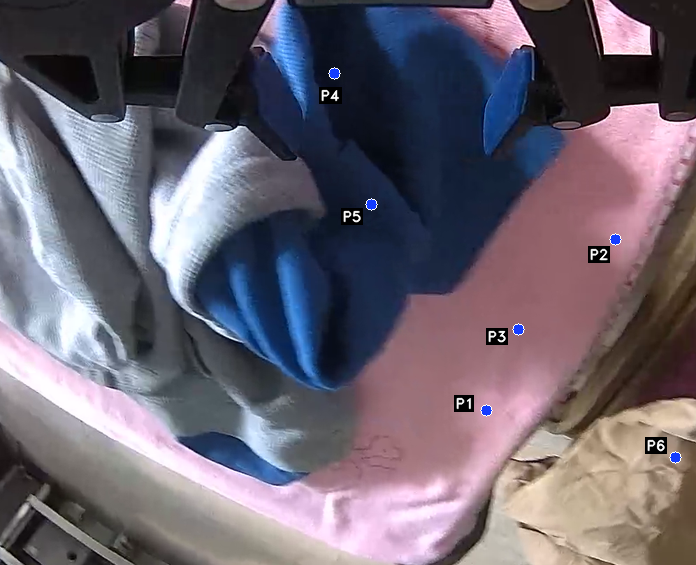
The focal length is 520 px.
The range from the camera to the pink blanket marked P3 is 10.1 in.
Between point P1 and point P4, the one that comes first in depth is point P4.
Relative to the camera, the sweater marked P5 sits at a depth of 7.9 in.
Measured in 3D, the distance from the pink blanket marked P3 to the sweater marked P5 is 4.3 in.
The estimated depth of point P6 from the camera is 7.4 in.
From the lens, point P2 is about 8.3 in away.
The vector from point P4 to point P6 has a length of 8.9 in.
